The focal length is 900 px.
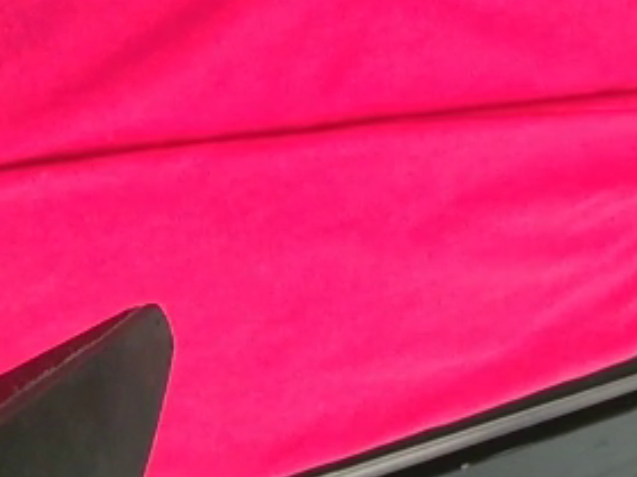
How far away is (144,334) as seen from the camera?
14.4 cm

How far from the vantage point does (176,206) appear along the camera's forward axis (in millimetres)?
284

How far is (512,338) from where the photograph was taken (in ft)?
1.20

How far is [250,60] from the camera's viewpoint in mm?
266

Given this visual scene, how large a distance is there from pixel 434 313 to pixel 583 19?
0.12m

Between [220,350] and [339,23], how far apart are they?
0.401 feet

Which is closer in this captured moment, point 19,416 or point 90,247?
point 19,416

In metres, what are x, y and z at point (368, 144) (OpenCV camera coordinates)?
(0.017, -0.030, 0.292)

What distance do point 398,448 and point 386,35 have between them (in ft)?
0.65

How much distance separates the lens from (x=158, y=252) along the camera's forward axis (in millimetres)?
291

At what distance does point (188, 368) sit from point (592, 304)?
0.17 metres

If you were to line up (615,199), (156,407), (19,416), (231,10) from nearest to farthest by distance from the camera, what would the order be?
(19,416) < (156,407) < (231,10) < (615,199)

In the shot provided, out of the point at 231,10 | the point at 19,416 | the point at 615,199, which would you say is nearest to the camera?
the point at 19,416

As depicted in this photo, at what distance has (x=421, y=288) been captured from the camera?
334 mm

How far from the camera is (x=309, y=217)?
0.989ft

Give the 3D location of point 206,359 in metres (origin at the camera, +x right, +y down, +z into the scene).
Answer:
(-0.038, 0.042, 0.321)

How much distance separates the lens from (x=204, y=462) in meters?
0.35

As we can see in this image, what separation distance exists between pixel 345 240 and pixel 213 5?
95 millimetres

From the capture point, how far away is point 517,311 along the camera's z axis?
358mm

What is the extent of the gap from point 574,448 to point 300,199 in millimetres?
220

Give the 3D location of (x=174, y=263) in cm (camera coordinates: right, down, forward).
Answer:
(-4.5, 0.8, 29.5)

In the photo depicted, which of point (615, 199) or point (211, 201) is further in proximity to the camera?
point (615, 199)

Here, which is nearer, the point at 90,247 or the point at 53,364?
the point at 53,364
